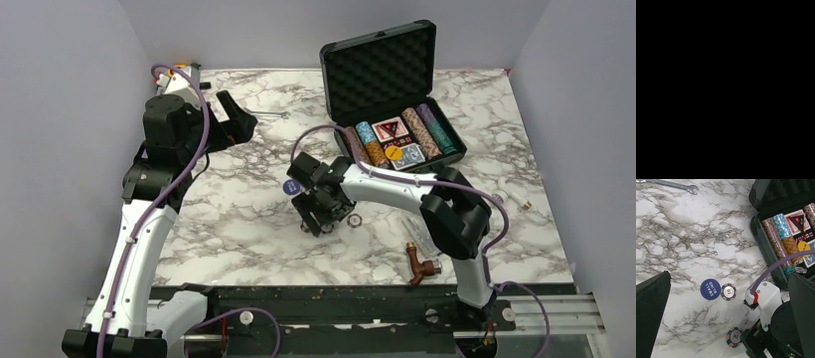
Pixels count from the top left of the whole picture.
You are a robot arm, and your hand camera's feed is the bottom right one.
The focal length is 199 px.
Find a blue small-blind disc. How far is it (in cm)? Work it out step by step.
Pixel: (709, 289)
Endpoints: (700, 289), (721, 289)
Span in pixels = 721 - 700 = 21 px
Real span: about 4.8 cm
Depth = focal length * real span / span in pixels = 199 * 4.8 / 21 = 45.5 cm
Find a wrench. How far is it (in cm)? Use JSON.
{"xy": [665, 182], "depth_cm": 47.0}
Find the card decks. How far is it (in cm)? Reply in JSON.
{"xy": [807, 226], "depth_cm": 61.4}
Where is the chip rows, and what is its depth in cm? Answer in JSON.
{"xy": [781, 237], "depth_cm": 54.2}
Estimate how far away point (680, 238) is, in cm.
45.1
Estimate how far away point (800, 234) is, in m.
0.594
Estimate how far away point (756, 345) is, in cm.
34.6
